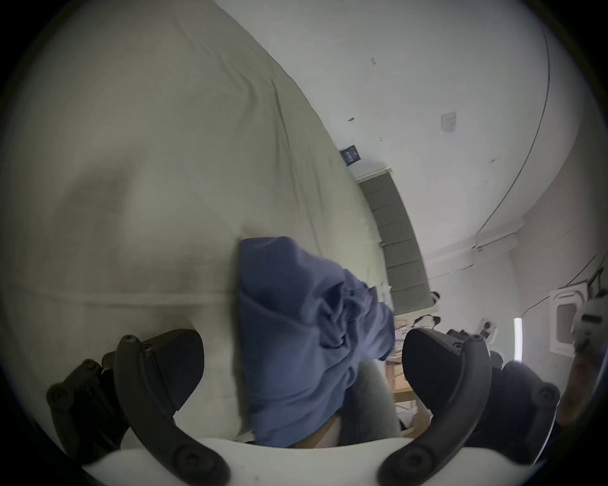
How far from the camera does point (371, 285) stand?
2.194 feet

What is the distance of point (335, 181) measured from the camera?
1.862ft

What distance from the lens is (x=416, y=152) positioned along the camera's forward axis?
123.7cm

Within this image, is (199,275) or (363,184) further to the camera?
(363,184)

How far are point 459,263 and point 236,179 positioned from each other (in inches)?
232.60

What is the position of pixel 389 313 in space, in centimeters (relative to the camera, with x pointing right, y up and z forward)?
(20.3, -16.6, 37.4)

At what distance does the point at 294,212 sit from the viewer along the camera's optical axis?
9.72 inches

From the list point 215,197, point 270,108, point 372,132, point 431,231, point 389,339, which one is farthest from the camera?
point 431,231

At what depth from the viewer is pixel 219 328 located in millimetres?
100

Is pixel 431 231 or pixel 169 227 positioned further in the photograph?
pixel 431 231

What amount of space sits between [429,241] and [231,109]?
13.781 ft

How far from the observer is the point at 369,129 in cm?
105.8

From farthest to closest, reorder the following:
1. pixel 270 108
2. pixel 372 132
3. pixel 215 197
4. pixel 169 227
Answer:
pixel 372 132, pixel 270 108, pixel 215 197, pixel 169 227

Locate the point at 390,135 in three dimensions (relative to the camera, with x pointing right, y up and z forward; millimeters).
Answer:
(649, 813, 1099)

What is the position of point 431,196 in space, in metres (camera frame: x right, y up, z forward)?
(1.557, 0.584, 1.804)

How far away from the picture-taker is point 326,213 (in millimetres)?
379

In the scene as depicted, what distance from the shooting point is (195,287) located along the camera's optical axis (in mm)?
95

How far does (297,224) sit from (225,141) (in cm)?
14.0

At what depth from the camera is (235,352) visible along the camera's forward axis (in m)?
0.104

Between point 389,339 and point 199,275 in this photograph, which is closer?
point 199,275

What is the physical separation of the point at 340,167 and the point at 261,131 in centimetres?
67.6

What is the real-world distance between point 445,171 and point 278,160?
2.028 meters

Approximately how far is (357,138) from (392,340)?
1.282 metres
